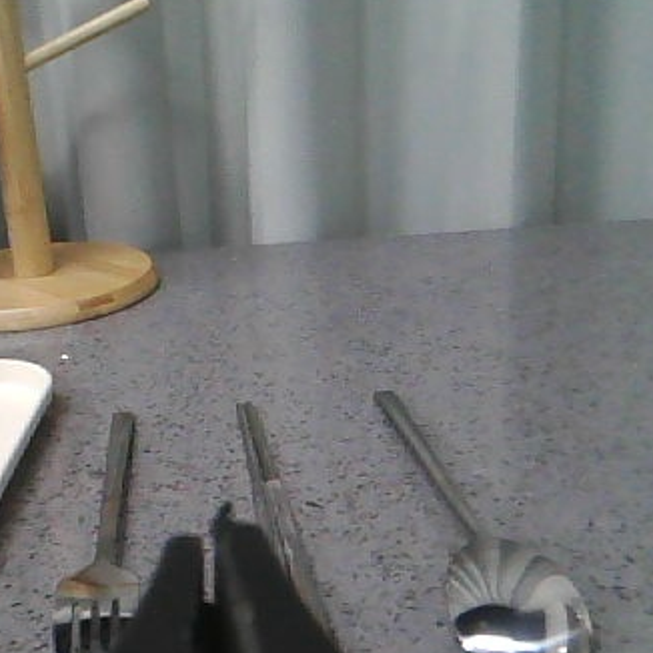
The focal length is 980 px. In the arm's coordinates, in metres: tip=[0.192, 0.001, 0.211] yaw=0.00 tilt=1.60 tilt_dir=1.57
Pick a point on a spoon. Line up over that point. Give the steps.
Spoon: at (501, 597)
Going straight down, the gripper lands: below the image
Gap right in the image ~ 0.073 m
Gap up in the image ~ 0.145 m
Image right, in the arm's axes = (cos(yaw), sin(yaw)) = (cos(0.00), sin(0.00)) = (1.000, 0.000)
Image up, in the arm's axes = (-sin(yaw), cos(yaw)) = (0.000, 1.000)
Move = gap right * image right + gap up * image up = 0.073 * (1.000, 0.000) + 0.145 * (0.000, 1.000) = (0.073, 0.145) m
New position = tip + move = (0.192, 0.001) + (0.073, 0.145) = (0.265, 0.146) m
Length of the move = sqrt(0.073**2 + 0.145**2) = 0.162 m
Lined up to begin with (within 0.02 m)? 0.162 >= 0.02, so no
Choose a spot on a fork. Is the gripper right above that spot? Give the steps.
Fork: at (103, 567)
Going straight down, the gripper lands: below the image
Gap right in the image ~ -0.040 m
Gap up in the image ~ 0.149 m
Image right, in the arm's axes = (cos(yaw), sin(yaw)) = (cos(0.00), sin(0.00)) = (1.000, 0.000)
Image up, in the arm's axes = (-sin(yaw), cos(yaw)) = (0.000, 1.000)
Move = gap right * image right + gap up * image up = -0.040 * (1.000, 0.000) + 0.149 * (0.000, 1.000) = (-0.040, 0.149) m
New position = tip + move = (0.192, 0.001) + (-0.040, 0.149) = (0.152, 0.150) m
Length of the move = sqrt((-0.040)**2 + 0.149**2) = 0.154 m
Lined up (within 0.02 m)? 0.154 >= 0.02, so no
